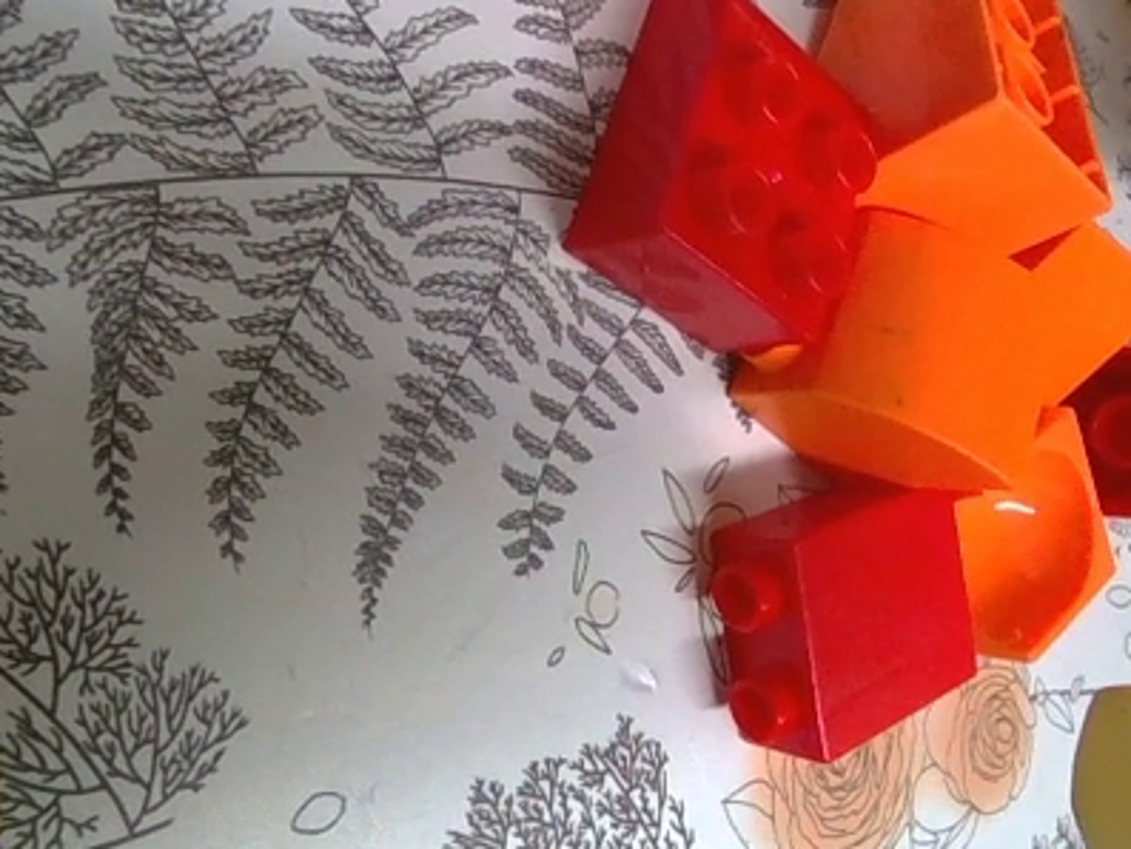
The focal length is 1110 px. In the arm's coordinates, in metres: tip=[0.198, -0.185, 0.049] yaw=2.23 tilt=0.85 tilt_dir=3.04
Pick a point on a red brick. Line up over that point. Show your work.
Red brick: pixel (847, 608)
Going straight down, the gripper lands at: (325, 681)
Error right in the picture ≈ 0.071 m
Error up in the picture ≈ 0.003 m
Picture right, in the arm's axes = (cos(yaw), sin(yaw)) = (cos(2.23), sin(2.23)) = (-0.612, 0.790)
Picture up, in the arm's axes = (-sin(yaw), cos(yaw)) = (-0.790, -0.612)
Move = error right · picture right + error up · picture up = 0.071 · (-0.612, 0.790) + 0.003 · (-0.790, -0.612) = (-0.046, 0.054) m
Goal = tip + move = (0.198, -0.185) + (-0.046, 0.054) = (0.152, -0.131) m
Length of the move = √((-0.046)² + 0.054²) = 0.071 m
Lined up before the move (within 0.02 m)? 0.071 ≥ 0.02, so no
